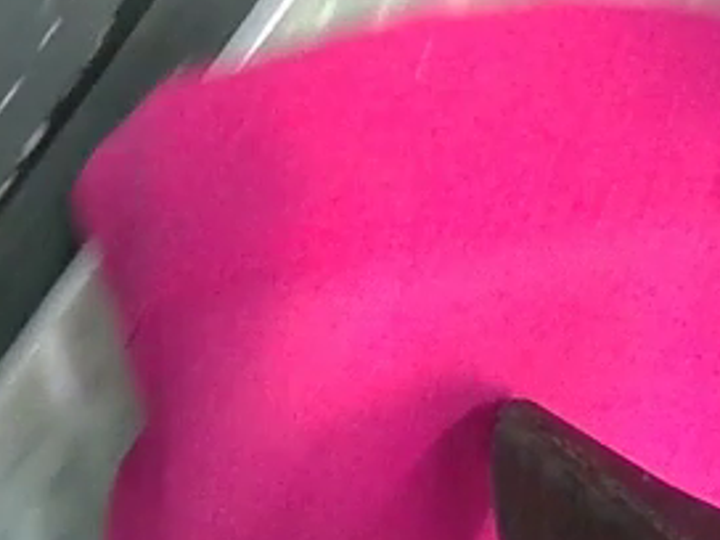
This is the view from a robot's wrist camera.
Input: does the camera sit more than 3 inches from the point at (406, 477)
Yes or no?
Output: Yes.
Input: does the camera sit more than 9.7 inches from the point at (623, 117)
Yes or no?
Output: No.
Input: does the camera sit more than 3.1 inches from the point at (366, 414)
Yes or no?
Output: Yes.
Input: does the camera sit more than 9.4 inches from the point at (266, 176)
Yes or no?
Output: No.
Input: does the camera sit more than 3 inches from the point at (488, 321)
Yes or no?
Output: Yes.
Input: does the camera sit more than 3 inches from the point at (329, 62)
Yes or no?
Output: Yes.
